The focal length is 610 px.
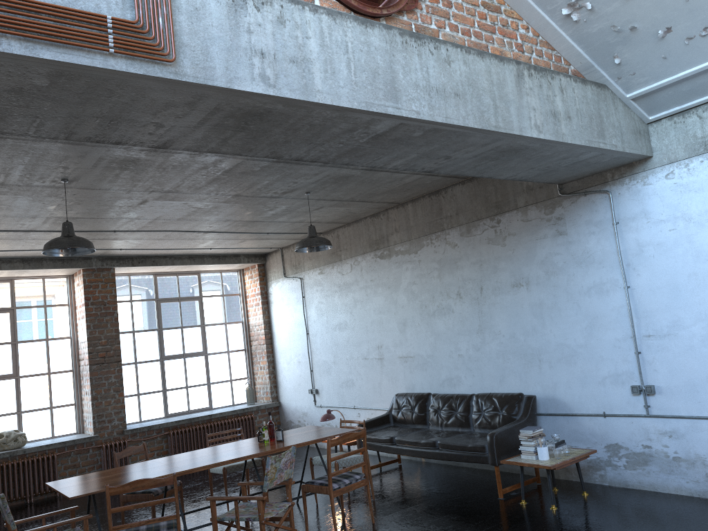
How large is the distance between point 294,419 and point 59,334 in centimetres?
464

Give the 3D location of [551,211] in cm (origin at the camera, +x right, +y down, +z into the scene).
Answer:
(235, -64, 729)

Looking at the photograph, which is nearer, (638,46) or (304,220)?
(638,46)

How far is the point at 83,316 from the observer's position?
10782 mm

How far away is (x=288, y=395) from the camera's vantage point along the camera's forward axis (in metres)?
12.3

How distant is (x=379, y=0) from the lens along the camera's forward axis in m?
4.83

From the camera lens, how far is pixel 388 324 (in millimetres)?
9728

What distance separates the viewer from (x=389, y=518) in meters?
6.56

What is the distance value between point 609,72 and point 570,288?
8.08 feet

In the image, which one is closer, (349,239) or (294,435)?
(294,435)

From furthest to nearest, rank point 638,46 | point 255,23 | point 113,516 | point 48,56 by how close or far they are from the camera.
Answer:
1. point 113,516
2. point 638,46
3. point 255,23
4. point 48,56

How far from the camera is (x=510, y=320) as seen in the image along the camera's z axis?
7.81 m

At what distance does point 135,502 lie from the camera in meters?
8.71

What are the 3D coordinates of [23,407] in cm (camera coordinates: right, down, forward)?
(-569, 245, 1056)

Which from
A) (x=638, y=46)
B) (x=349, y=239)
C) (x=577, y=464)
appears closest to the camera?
(x=638, y=46)

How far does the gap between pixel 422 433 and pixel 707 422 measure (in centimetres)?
339

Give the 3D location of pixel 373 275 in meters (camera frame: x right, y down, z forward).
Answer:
(0.31, 0.16, 10.02)

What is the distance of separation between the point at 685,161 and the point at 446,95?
3.01 metres

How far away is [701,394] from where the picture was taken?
19.6 ft

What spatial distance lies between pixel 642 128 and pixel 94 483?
6.41 meters

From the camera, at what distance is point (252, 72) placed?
140 inches

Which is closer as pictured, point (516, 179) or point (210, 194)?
point (516, 179)

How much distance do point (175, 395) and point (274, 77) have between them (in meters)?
9.77
